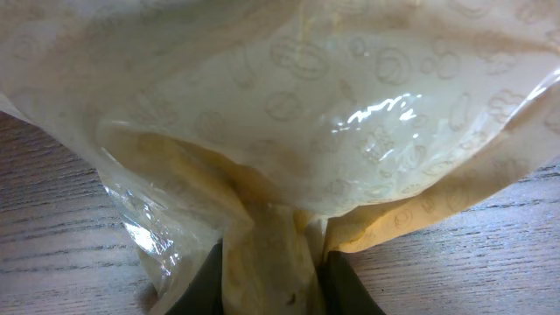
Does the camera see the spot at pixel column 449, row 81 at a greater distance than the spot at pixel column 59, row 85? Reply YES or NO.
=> NO
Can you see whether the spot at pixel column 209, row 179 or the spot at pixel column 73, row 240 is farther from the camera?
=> the spot at pixel column 73, row 240
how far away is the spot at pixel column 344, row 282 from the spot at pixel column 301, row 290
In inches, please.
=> 0.6in
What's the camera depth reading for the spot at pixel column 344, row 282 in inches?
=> 2.6in
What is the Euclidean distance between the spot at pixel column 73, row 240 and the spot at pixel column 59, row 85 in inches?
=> 2.7in
